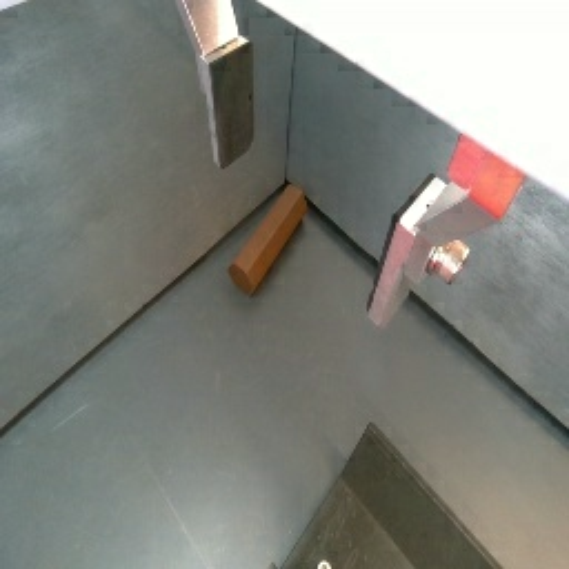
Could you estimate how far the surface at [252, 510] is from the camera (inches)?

10.1in

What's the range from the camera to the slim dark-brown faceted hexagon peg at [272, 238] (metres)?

0.342m

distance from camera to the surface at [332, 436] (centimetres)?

28.2cm

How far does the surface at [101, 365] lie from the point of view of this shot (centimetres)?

31.0cm

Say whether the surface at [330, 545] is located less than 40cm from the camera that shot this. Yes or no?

yes

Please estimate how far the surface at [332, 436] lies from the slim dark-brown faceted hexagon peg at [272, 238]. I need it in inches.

5.8in

